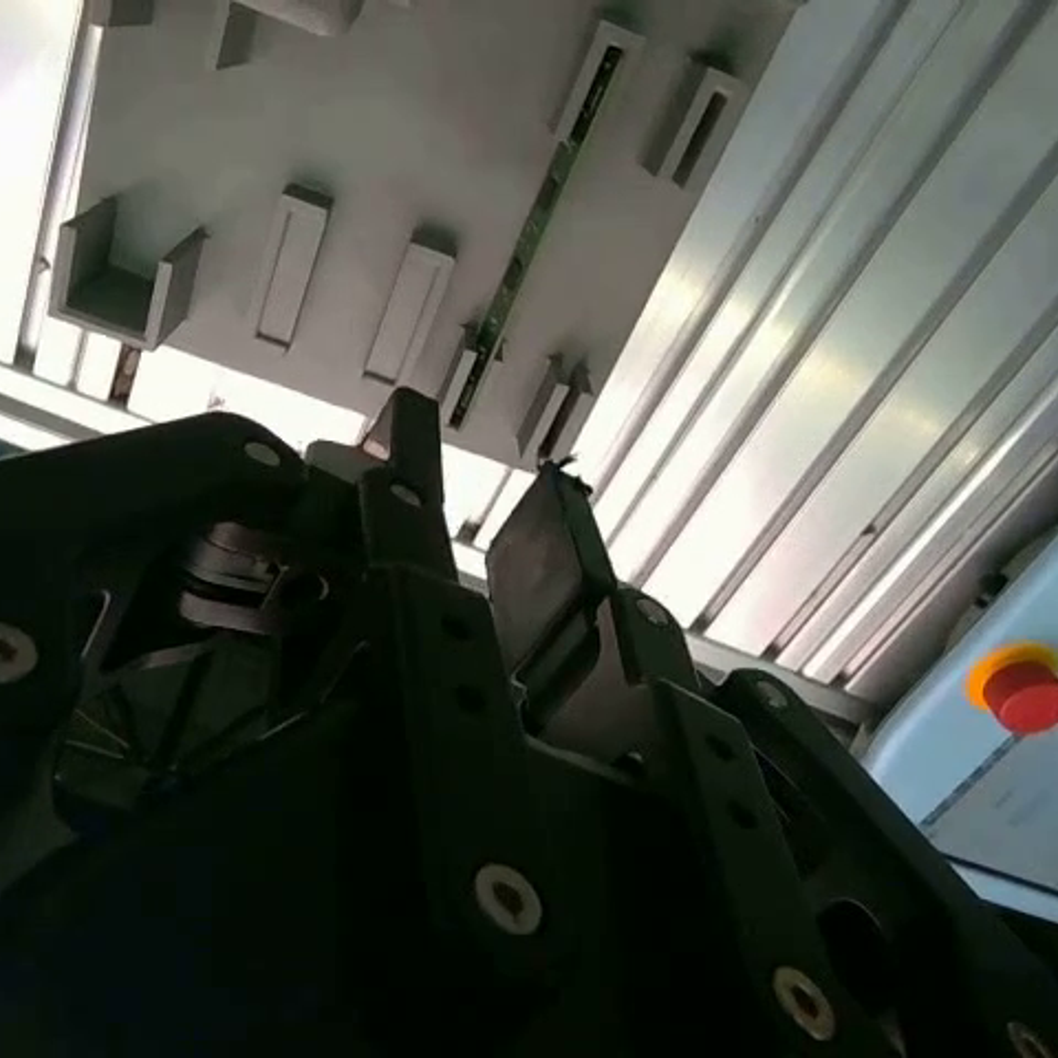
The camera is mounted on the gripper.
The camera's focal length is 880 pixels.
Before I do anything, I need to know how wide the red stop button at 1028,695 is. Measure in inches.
1.2 inches

